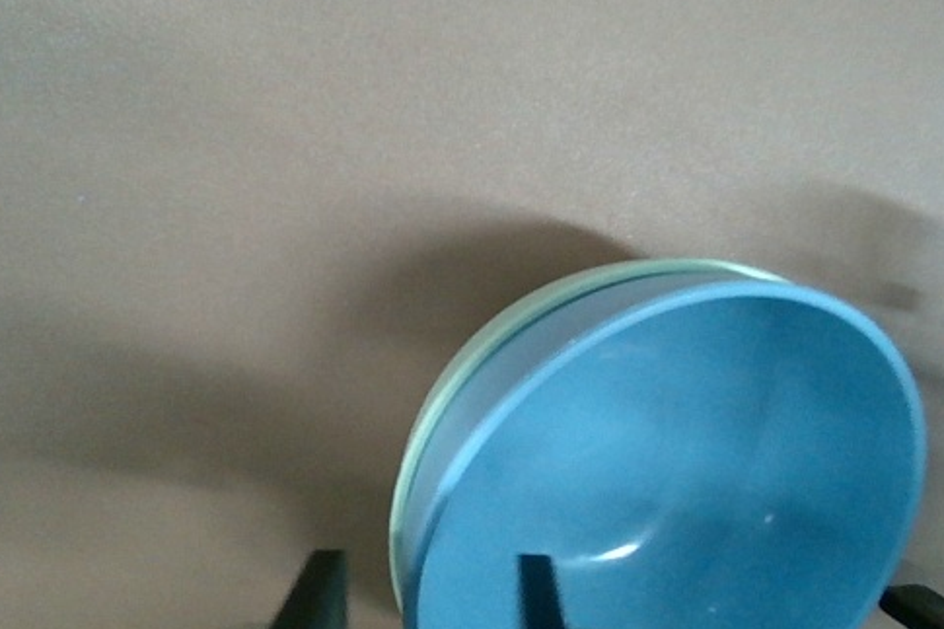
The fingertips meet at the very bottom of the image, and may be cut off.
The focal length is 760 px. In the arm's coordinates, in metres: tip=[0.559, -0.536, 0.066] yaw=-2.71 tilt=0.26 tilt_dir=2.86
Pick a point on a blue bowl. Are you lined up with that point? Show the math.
Blue bowl: at (697, 431)
Where the gripper would land: (429, 622)
Gap right in the picture ≈ 0.089 m
Gap up in the picture ≈ 0.016 m
Picture right, in the arm's axes = (cos(yaw), sin(yaw)) = (cos(-2.71), sin(-2.71)) = (-0.908, -0.418)
Picture up, in the arm's axes = (-sin(yaw), cos(yaw)) = (0.418, -0.908)
Move = gap right × picture right + gap up × picture up = 0.089 × (-0.908, -0.418) + 0.016 × (0.418, -0.908) = (-0.074, -0.052) m
Goal = tip + move = (0.559, -0.536) + (-0.074, -0.052) = (0.485, -0.588) m
Length of the move = √((-0.074)² + (-0.052)²) = 0.090 m
Lined up (within 0.02 m)? 0.090 ≥ 0.02, so no
